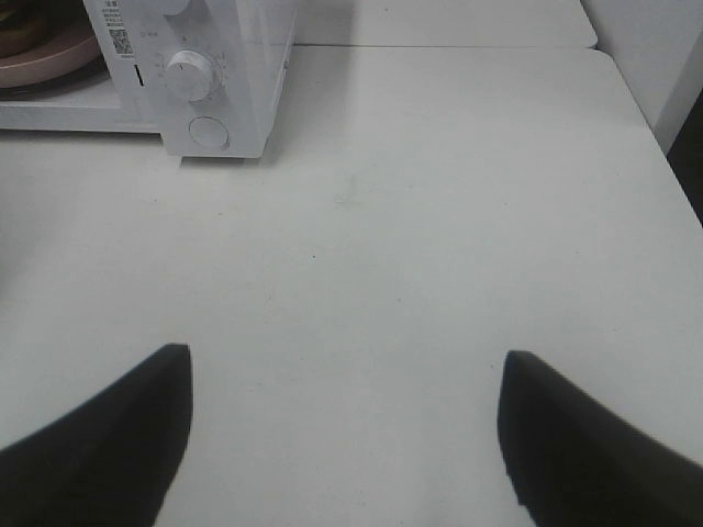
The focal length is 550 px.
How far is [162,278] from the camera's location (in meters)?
0.448

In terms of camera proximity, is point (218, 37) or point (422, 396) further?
point (218, 37)

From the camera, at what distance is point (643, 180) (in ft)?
1.700

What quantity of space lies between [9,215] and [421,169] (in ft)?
1.249

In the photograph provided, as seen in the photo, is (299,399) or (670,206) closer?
(299,399)

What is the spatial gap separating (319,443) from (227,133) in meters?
0.293

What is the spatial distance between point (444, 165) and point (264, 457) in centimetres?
32.0

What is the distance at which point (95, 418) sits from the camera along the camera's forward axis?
0.083 m

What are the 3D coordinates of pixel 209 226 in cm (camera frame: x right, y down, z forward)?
(-12.6, -1.5, 48.6)

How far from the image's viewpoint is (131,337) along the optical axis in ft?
1.345

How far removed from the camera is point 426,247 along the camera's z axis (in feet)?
1.526

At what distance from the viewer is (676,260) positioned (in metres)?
0.452

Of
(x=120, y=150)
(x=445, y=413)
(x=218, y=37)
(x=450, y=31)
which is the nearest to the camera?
(x=445, y=413)

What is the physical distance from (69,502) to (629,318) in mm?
425

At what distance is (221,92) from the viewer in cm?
47.7

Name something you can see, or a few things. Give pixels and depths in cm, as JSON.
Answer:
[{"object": "white table", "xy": [439, 220], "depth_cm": 48.7}]

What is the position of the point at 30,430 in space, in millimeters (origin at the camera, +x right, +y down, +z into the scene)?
(-210, 123, 363)

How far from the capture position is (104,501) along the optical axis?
0.076 meters
